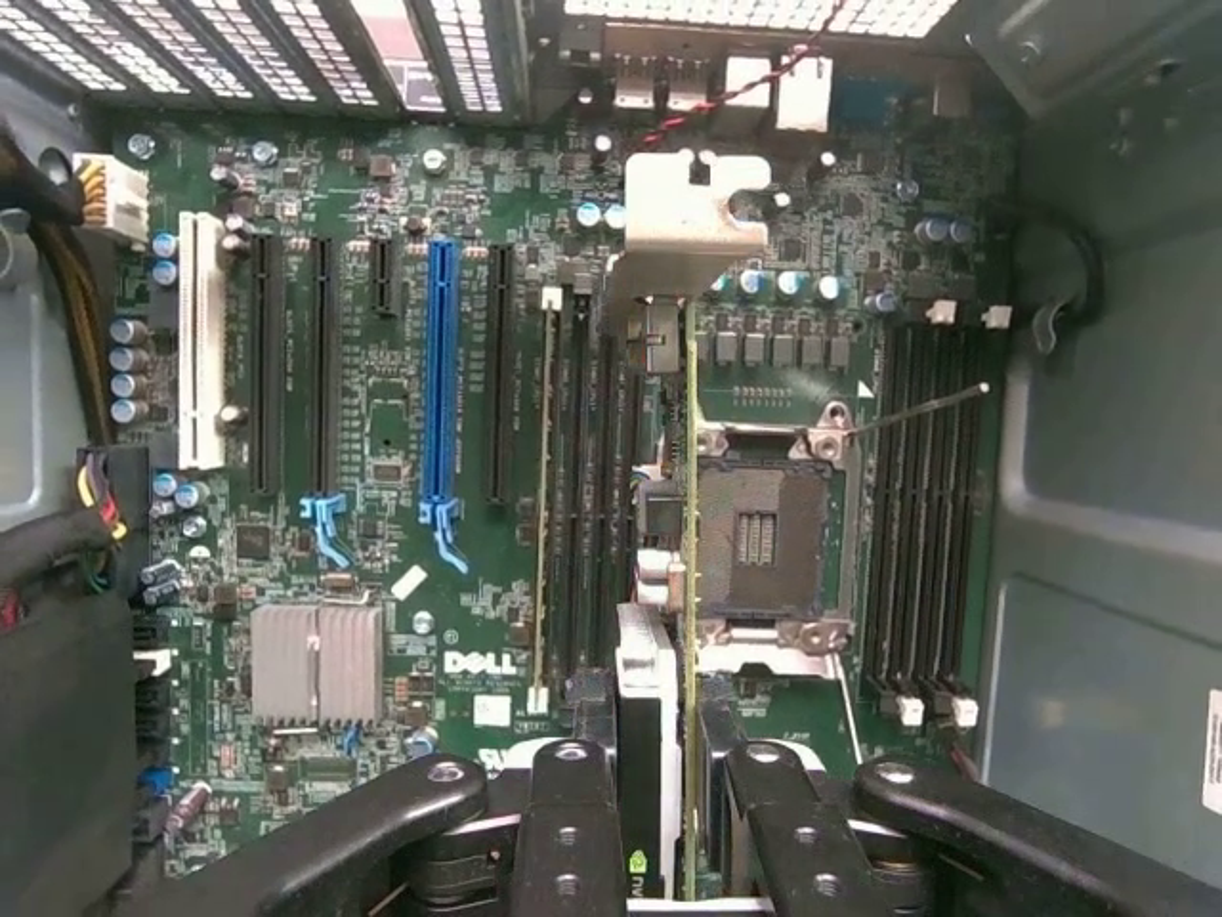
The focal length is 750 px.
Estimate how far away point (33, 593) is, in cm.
21.0
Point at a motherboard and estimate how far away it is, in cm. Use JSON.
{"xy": [409, 501], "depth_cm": 27.1}
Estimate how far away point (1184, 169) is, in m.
0.203
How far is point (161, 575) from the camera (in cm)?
26.1
